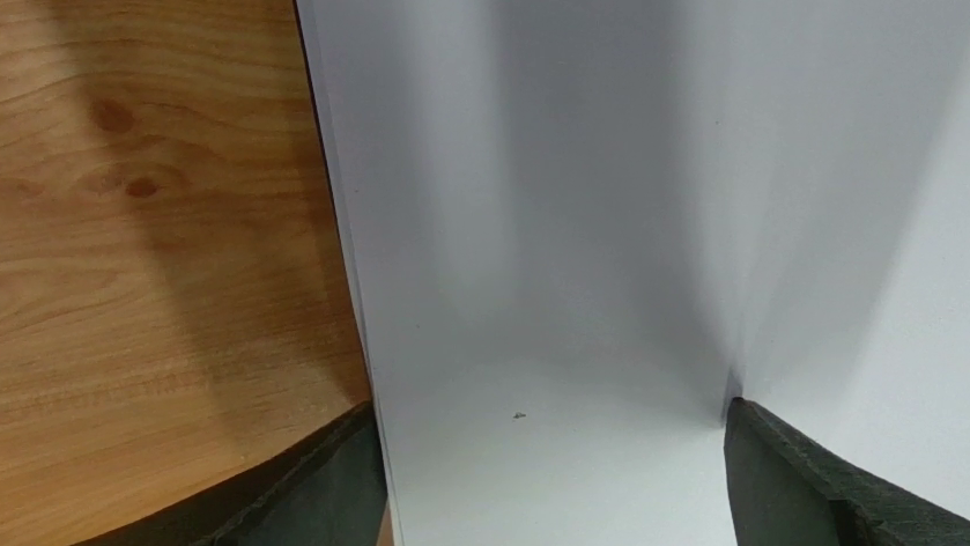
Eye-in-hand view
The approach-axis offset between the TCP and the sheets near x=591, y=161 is 0.018 meters.
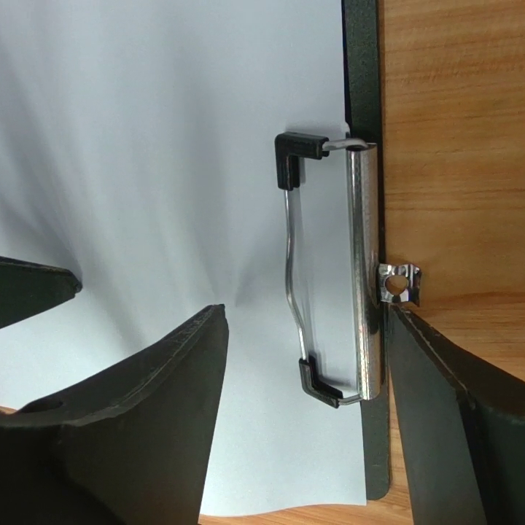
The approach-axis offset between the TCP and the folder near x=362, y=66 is 0.032 meters.
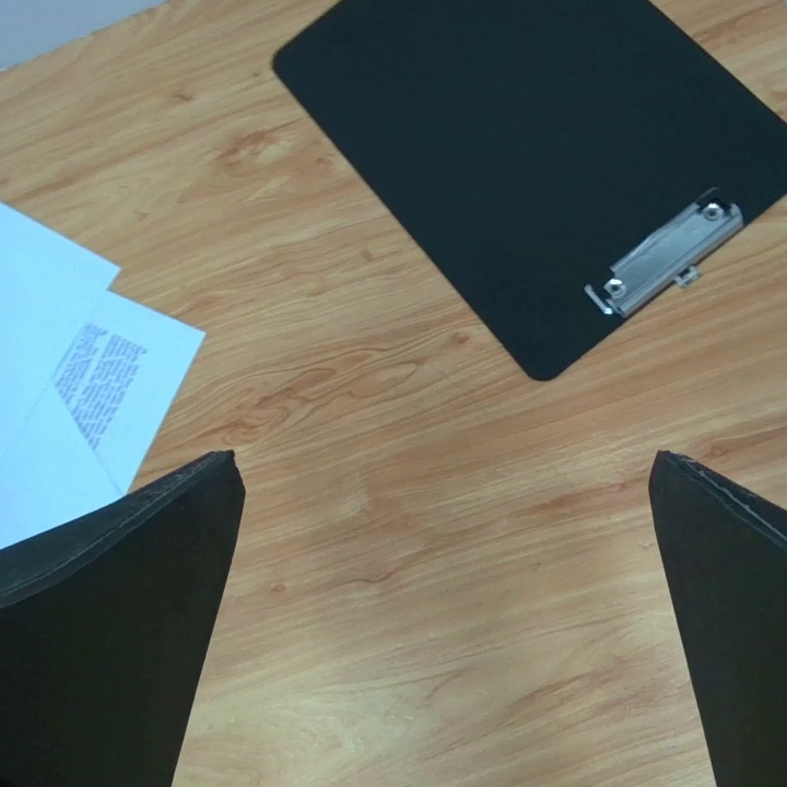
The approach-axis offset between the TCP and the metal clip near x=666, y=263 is 0.237 meters.
